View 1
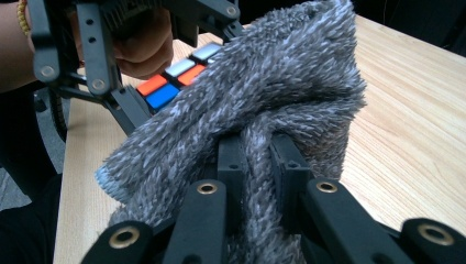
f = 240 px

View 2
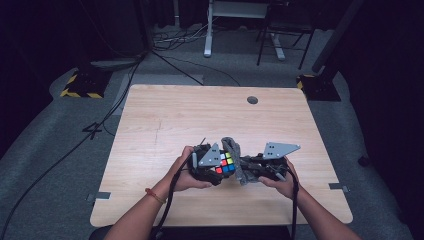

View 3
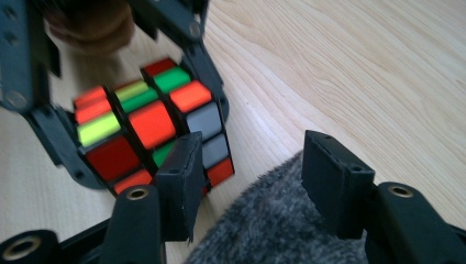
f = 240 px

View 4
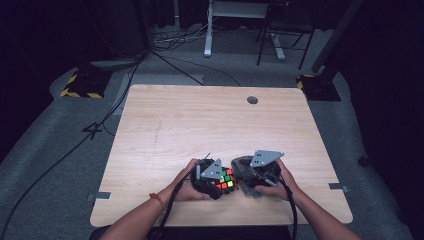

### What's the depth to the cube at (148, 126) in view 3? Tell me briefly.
Around 3.9 inches.

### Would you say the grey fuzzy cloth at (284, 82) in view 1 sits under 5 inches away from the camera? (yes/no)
yes

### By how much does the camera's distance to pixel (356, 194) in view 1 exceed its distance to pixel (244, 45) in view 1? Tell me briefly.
Estimated 5.3 inches.

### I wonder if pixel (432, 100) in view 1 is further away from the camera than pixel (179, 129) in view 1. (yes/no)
yes

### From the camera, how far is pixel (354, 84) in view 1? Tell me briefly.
Around 3.7 inches.

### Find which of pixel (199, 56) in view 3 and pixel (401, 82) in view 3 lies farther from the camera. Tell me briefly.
Pixel (401, 82) in view 3, I'd say.

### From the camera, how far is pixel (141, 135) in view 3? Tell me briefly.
It's about 3.9 inches away.

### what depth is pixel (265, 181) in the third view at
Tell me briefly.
6.1 inches.

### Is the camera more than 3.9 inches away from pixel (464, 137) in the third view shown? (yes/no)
yes

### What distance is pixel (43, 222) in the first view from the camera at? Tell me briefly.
Somewhere near 11.4 inches.

